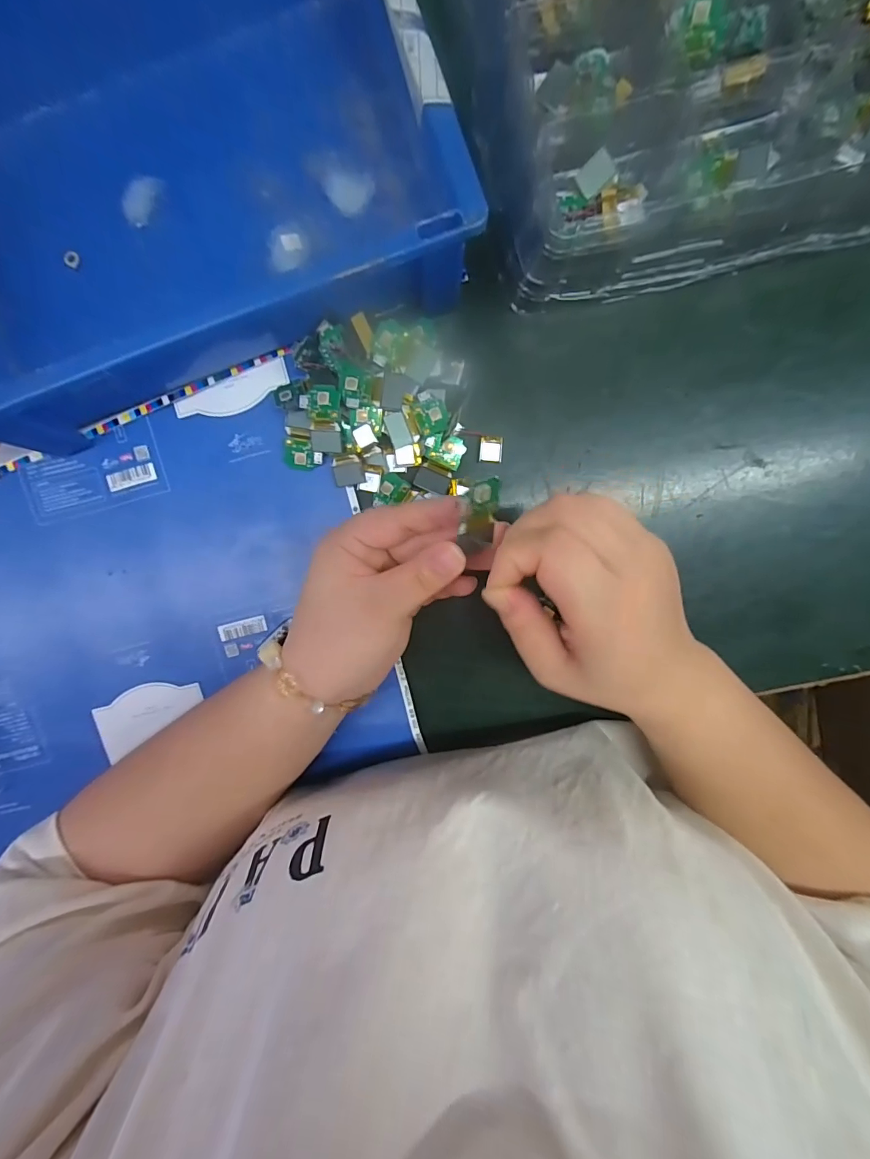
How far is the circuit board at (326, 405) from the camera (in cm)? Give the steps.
Endpoints: (324, 384), (324, 421)
Actual size ≈ 2.2 cm
Size in the image = 421 - 384 = 37 px
Focal length ≈ 450 px
Distance from the camera = focal length × actual size / size in the image = 450 × 2.2 / 37 = 26.8 cm
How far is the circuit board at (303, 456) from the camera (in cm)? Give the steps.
Endpoints: (284, 454), (323, 454)
Actual size ≈ 2.5 cm
Size in the image = 323 - 284 = 39 px
Distance from the camera = focal length × actual size / size in the image = 450 × 2.5 / 39 = 28.8 cm
